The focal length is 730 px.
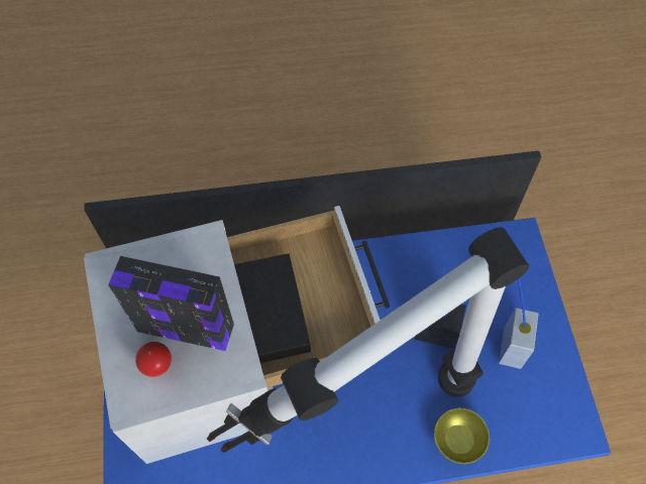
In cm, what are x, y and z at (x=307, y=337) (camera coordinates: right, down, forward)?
(-3.0, 18.8, 143.5)

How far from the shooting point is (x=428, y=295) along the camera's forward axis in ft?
3.455

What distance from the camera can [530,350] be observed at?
1.539 meters

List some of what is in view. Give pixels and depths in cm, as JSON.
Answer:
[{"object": "box", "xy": [173, 303], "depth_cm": 122.4}, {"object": "bowl", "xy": [461, 436], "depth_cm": 156.9}]

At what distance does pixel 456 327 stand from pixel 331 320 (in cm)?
28.9

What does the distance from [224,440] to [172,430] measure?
7.76 inches

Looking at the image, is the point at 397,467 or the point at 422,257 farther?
the point at 422,257

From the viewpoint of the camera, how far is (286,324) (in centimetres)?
144.8

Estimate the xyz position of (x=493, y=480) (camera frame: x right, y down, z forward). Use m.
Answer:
(0.548, 0.769, 2.313)

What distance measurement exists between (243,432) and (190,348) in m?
0.282

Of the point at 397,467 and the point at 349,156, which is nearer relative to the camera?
the point at 397,467

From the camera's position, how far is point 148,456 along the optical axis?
4.957ft

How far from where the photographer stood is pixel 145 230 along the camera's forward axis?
5.967 feet

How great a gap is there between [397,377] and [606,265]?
1.389m

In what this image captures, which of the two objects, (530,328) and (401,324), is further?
(530,328)

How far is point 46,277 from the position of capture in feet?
8.767

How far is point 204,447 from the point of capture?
157.0 cm

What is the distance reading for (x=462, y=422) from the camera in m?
1.580
